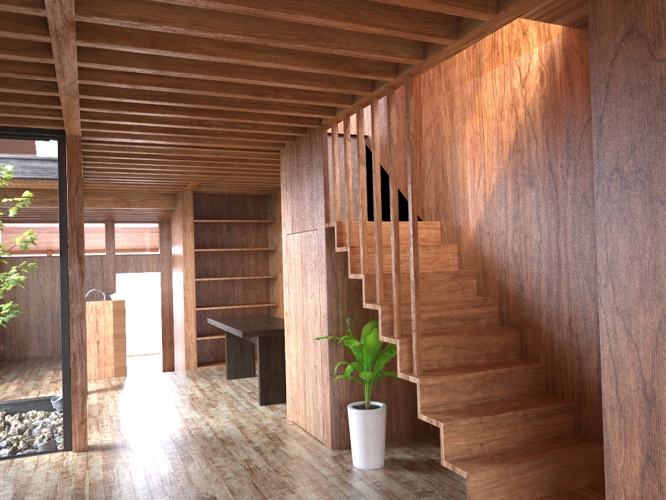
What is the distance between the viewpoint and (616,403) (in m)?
1.84

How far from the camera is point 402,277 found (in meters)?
3.62

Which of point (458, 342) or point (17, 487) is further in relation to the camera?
point (17, 487)

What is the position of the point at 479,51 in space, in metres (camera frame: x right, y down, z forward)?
(0.89, -1.32, 3.77)

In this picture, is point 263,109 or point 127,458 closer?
point 263,109

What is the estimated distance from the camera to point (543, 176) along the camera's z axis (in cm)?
326

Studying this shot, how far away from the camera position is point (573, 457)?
281cm

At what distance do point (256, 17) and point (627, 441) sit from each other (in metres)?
2.17

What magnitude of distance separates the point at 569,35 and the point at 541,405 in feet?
6.44

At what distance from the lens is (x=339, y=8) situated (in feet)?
7.75

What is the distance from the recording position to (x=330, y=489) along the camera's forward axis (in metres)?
3.34

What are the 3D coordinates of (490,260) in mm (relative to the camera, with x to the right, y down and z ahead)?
(949, 48, 3708)

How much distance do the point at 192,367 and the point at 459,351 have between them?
16.1 feet

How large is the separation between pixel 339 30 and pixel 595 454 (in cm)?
241

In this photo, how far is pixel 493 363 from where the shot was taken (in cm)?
331

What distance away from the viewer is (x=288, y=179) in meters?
4.78

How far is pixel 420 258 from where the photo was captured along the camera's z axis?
12.8 feet

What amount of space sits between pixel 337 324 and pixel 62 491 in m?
1.98

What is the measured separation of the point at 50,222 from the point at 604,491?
8.70 meters

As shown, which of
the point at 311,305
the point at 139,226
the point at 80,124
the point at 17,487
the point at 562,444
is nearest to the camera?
the point at 562,444

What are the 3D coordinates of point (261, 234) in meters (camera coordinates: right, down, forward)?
(-1.15, -0.27, 8.17)

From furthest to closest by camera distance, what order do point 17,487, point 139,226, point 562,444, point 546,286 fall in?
point 139,226 → point 17,487 → point 546,286 → point 562,444

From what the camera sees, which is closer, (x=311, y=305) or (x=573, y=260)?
(x=573, y=260)
